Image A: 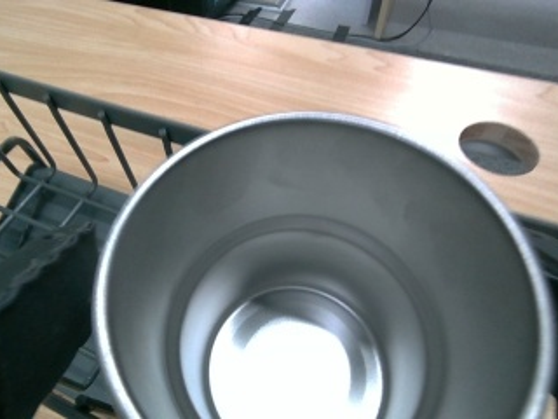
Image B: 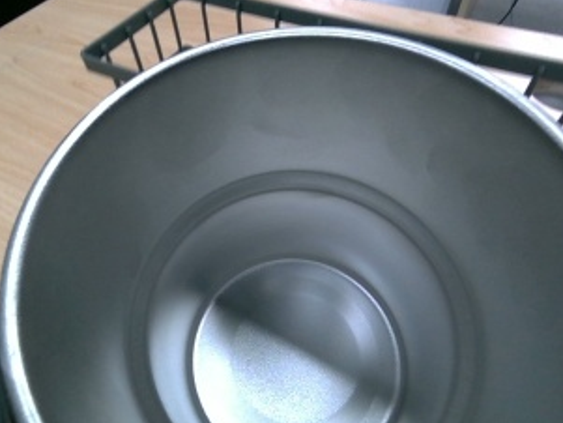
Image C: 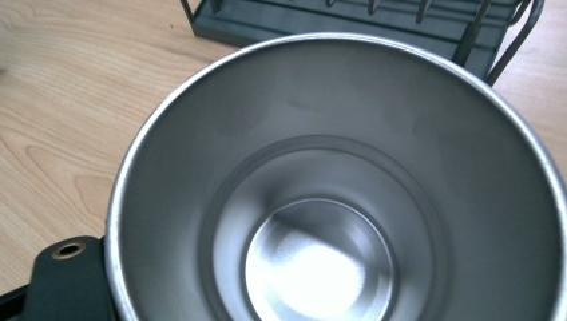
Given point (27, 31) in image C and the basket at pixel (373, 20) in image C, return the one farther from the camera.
Point (27, 31) in image C lies farther out.
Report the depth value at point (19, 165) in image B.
It's about 30 centimeters away.
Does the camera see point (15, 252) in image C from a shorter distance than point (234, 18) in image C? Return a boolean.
True
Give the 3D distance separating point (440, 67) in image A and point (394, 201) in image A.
29 centimeters
